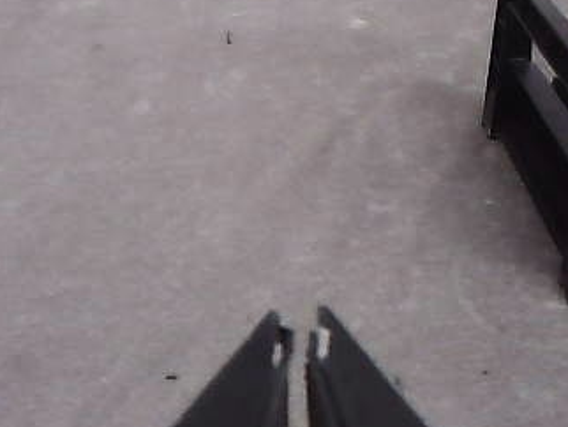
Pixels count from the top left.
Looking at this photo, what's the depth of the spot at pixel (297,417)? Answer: Approximately 0.111 m.
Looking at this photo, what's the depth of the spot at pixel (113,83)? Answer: Approximately 0.419 m.
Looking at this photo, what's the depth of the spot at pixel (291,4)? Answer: Approximately 0.491 m.
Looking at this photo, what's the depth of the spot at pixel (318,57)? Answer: Approximately 0.435 m.
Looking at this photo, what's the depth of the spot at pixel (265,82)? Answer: Approximately 0.415 m.
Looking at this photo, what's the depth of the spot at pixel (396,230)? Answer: Approximately 0.318 m.
